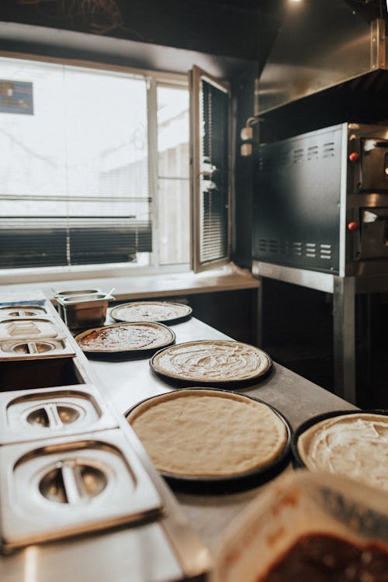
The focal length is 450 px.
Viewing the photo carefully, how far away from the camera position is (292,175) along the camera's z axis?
3.08m

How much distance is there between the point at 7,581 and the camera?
559 mm

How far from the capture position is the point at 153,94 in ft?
12.4

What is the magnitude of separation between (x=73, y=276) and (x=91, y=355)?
2061 millimetres

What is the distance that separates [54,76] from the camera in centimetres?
341

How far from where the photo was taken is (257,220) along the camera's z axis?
11.7 feet

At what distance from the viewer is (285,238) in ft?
10.5

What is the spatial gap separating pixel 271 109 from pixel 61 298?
2270 millimetres

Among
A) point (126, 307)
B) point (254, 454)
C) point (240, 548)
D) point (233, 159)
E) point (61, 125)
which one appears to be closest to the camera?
point (240, 548)

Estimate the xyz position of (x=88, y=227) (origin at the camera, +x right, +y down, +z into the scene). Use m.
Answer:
(-0.85, -0.51, 3.63)

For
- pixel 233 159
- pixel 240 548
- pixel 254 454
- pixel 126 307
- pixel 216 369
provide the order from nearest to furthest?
pixel 240 548 < pixel 254 454 < pixel 216 369 < pixel 126 307 < pixel 233 159

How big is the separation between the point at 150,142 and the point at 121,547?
3.59 meters

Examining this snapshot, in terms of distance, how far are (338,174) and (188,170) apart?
1.83 metres

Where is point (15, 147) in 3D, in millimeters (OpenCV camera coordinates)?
(-1302, -1052, 3299)

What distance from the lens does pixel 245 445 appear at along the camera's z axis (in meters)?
1.07

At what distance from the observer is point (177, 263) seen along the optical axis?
13.6 ft

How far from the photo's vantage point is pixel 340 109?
3410 mm

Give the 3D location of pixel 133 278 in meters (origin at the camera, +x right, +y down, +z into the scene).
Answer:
(-0.52, -0.11, 3.83)

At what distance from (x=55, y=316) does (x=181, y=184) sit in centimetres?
237

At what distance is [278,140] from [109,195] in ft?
4.79

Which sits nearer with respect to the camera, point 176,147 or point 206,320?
point 206,320

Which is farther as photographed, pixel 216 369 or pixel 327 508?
pixel 216 369
